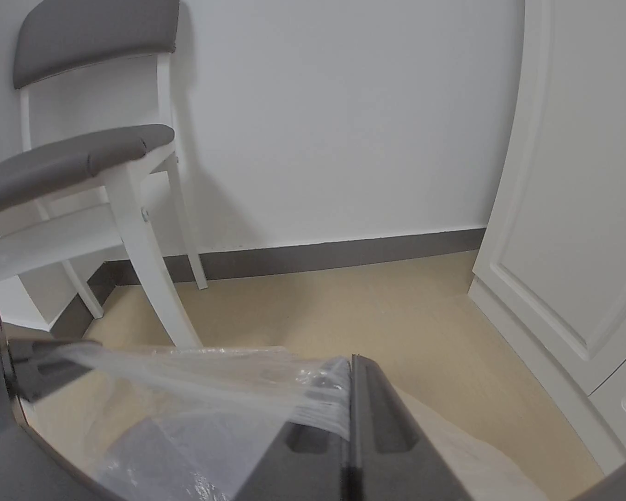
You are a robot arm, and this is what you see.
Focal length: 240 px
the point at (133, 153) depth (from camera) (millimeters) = 163
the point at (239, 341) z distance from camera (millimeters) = 518
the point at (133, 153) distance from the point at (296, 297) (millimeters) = 522
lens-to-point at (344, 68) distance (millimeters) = 450
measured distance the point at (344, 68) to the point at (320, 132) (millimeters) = 159
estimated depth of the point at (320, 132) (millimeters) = 525
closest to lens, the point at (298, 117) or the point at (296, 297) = point at (298, 117)
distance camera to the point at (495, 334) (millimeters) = 465
